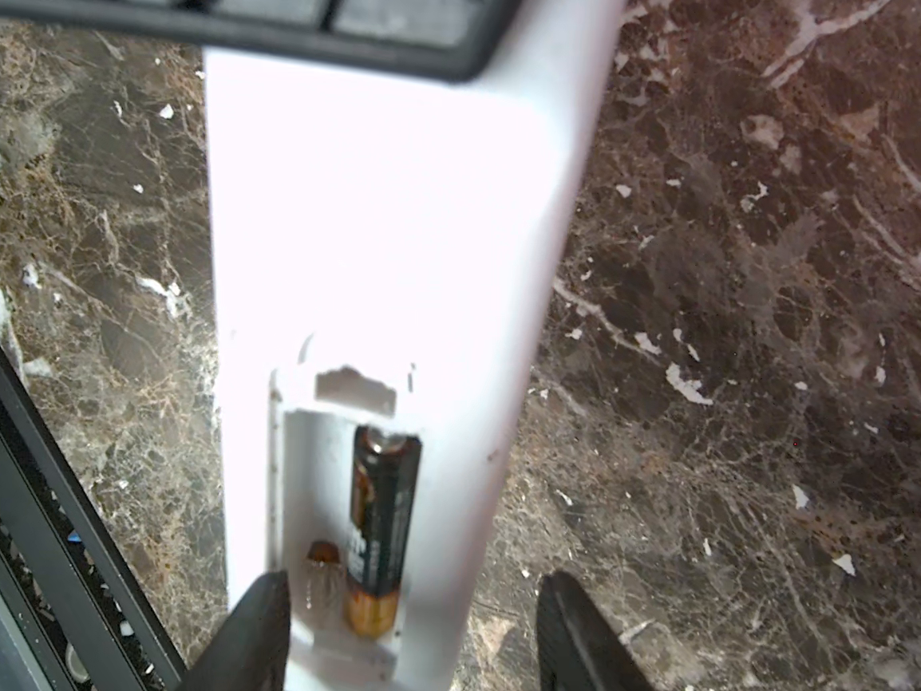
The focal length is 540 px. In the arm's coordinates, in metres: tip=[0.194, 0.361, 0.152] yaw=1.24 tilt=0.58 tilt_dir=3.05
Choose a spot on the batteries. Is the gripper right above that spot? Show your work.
Batteries: at (378, 529)
Where the gripper would land: (404, 605)
Offset right in the picture: about -0.003 m
Offset up in the picture: about 0.014 m
Picture right, in the arm's axes = (cos(yaw), sin(yaw)) = (cos(1.24), sin(1.24)) = (0.325, 0.946)
Picture up, in the arm's axes = (-sin(yaw), cos(yaw)) = (-0.946, 0.325)
Move = offset right * picture right + offset up * picture up = -0.003 * (0.325, 0.946) + 0.014 * (-0.946, 0.325) = (-0.014, 0.002) m
New position = tip + move = (0.194, 0.361) + (-0.014, 0.002) = (0.180, 0.363) m
Length of the move = sqrt((-0.014)^2 + 0.002^2) = 0.014 m
Lined up (within 0.02 m)? 0.014 < 0.02, so yes
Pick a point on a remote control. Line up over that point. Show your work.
Remote control: at (378, 198)
Where the gripper would land: (404, 605)
Offset right in the picture: about 0.002 m
Offset up in the picture: about 0.059 m
Picture right, in the arm's axes = (cos(yaw), sin(yaw)) = (cos(1.24), sin(1.24)) = (0.325, 0.946)
Picture up, in the arm's axes = (-sin(yaw), cos(yaw)) = (-0.946, 0.325)
Move = offset right * picture right + offset up * picture up = 0.002 * (0.325, 0.946) + 0.059 * (-0.946, 0.325) = (-0.055, 0.021) m
New position = tip + move = (0.194, 0.361) + (-0.055, 0.021) = (0.139, 0.382) m
Length of the move = sqrt((-0.055)^2 + 0.021^2) = 0.059 m
Lined up before the move (within 0.02 m)? 0.059 >= 0.02, so no
